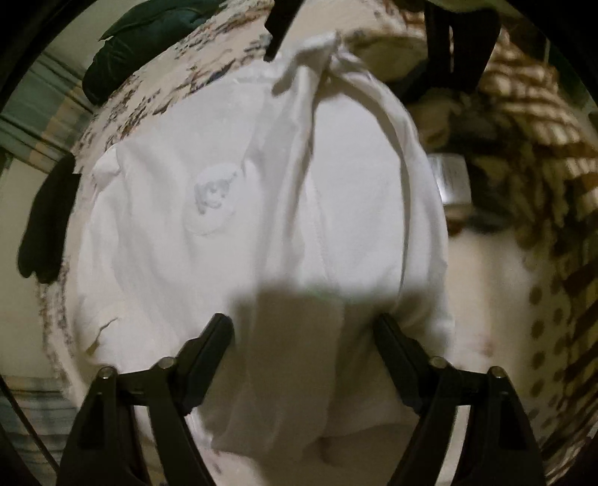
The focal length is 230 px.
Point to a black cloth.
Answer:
(45,224)

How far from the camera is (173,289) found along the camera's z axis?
5.09 inches

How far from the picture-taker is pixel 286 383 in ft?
0.33

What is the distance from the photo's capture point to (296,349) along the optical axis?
0.10 m

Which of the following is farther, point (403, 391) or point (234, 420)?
point (234, 420)

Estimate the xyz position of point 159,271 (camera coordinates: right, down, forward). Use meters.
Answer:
(-0.096, 0.012, 0.135)

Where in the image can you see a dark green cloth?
[134, 45]

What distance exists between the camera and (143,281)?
140 millimetres

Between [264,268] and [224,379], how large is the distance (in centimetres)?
6.7

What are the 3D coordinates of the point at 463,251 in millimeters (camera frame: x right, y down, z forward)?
(81, -1, 93)

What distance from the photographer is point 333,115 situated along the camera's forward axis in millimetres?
124

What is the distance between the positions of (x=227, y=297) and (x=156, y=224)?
0.09 metres

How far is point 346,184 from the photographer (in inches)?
4.53

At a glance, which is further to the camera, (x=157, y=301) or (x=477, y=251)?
(x=157, y=301)

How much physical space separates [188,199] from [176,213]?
0.044 feet

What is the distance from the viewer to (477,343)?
7.9 centimetres

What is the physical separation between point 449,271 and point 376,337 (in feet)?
0.16

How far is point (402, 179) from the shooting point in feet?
0.35

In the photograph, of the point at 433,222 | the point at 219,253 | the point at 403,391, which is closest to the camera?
the point at 403,391
